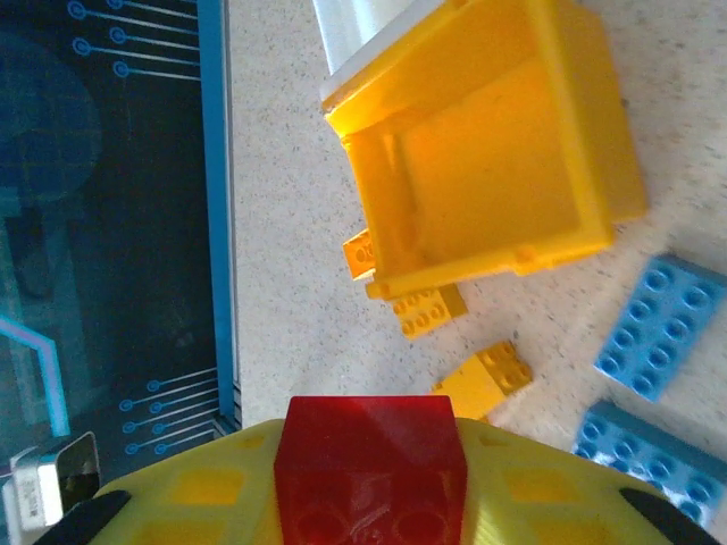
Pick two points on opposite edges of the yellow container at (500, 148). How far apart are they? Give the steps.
Actual size ≈ 16.2 cm
Edges: (357, 183), (626, 115)
Apparent size = √((626 - 357)² + (183 - 115)²) = 277 px
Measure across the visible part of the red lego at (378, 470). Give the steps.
Actual size ≈ 3.2 cm
Edges: (275, 470), (466, 470)
Apparent size = 466 - 275 = 191 px
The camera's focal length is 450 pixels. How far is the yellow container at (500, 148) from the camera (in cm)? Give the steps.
Distance from the camera = focal length × actual size / apparent size = 450 × 16.2 / 277 = 26.3 cm
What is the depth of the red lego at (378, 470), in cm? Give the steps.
Distance from the camera = focal length × actual size / apparent size = 450 × 3.2 / 191 = 7.5 cm
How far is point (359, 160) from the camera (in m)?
0.305
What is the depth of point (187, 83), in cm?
58.7
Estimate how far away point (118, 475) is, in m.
0.650
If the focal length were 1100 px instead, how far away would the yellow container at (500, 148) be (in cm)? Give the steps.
Distance from the camera = focal length × actual size / apparent size = 1100 × 16.2 / 277 = 64.3 cm
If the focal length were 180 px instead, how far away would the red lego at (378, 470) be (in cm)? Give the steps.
Distance from the camera = focal length × actual size / apparent size = 180 × 3.2 / 191 = 3.0 cm
